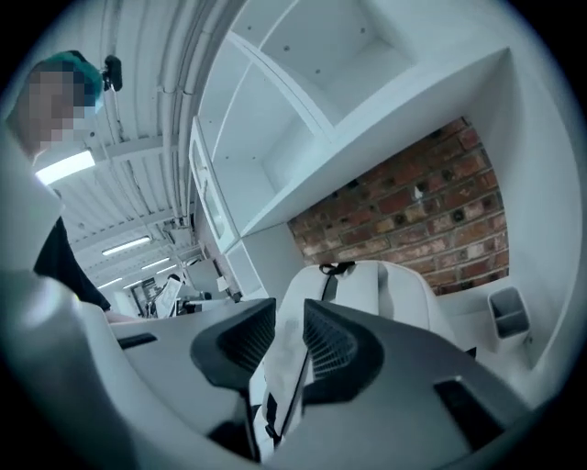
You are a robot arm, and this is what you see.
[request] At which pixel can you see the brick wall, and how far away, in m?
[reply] (413, 211), 0.333 meters
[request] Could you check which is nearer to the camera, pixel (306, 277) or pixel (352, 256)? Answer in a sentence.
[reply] In the comparison between pixel (306, 277) and pixel (352, 256), the closer to the camera is pixel (306, 277).
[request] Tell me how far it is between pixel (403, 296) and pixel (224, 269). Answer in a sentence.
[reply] The actual distance between pixel (403, 296) and pixel (224, 269) is close to 2.463 meters.
